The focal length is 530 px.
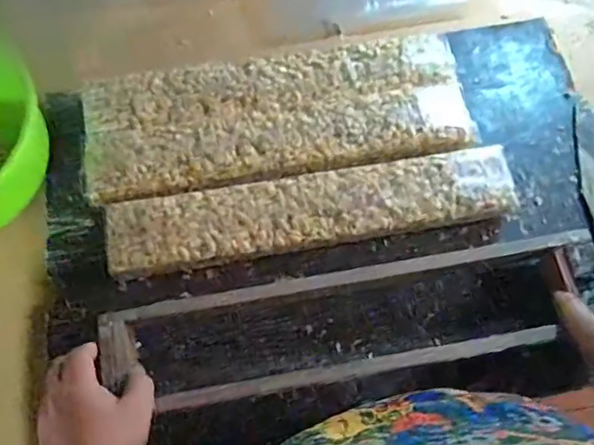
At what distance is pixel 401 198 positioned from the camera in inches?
19.31

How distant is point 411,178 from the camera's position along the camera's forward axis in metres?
0.50

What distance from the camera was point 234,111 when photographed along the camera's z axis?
0.52 meters

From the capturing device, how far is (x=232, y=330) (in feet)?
1.55

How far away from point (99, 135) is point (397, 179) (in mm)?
288

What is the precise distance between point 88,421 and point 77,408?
0.043 ft

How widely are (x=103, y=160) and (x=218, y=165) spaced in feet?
0.36

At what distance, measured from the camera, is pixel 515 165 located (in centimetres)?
55.0

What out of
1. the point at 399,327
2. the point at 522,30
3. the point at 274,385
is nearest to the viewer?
the point at 274,385

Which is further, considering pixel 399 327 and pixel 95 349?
pixel 399 327

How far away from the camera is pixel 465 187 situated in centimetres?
49.4

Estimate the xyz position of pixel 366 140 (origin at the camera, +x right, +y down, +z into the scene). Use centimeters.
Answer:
(6.7, -7.8, 51.3)

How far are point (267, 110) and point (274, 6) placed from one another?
7.44 inches

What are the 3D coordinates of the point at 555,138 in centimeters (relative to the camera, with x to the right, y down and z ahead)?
(26.6, -8.5, 55.5)

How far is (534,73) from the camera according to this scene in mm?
586

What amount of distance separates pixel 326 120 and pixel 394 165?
0.08 metres

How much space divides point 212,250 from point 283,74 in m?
0.20

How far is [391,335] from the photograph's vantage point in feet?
1.59

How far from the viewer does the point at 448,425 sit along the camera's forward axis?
0.962 feet

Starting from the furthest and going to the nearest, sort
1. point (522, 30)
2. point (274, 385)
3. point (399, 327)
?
point (522, 30) → point (399, 327) → point (274, 385)

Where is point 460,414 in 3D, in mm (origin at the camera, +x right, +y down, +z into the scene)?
(95, 112, 307)
